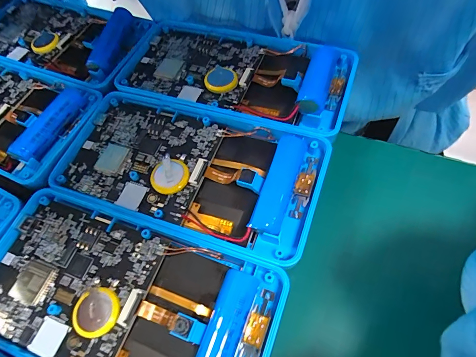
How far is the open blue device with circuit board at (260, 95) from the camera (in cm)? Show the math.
Endpoints: (127, 61), (347, 101)
Real span: about 13.8 cm
Span in pixels = sqrt((347 - 127)^2 + (101 - 61)^2) = 224 px
Focal length: about 320 px
Distance = focal length * real span / span in pixels = 320 * 13.8 / 224 = 19.7 cm
